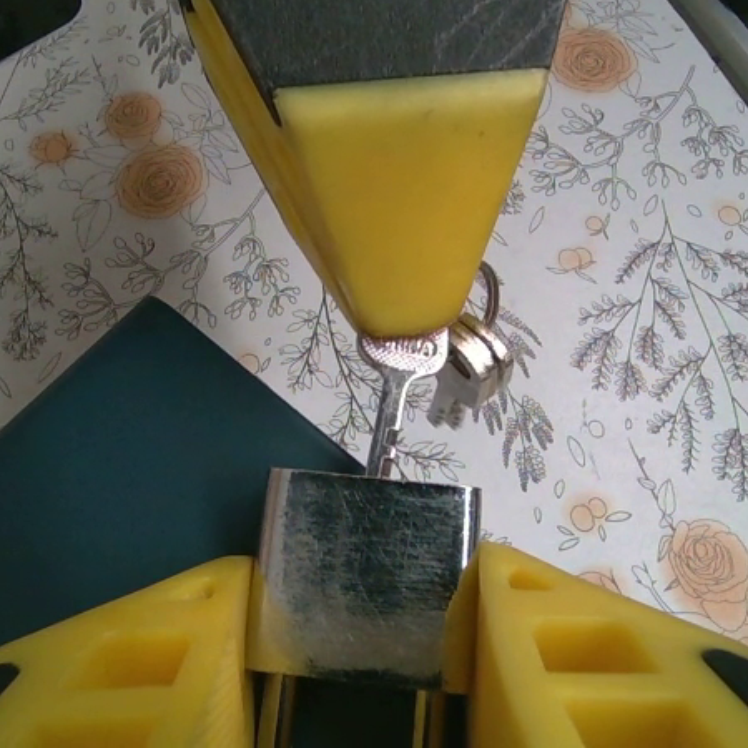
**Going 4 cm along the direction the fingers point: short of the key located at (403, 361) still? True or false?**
false

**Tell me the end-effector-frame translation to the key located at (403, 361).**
right by 0.7 cm, up by 2.8 cm, forward by 1.7 cm

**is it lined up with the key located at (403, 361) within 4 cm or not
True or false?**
true

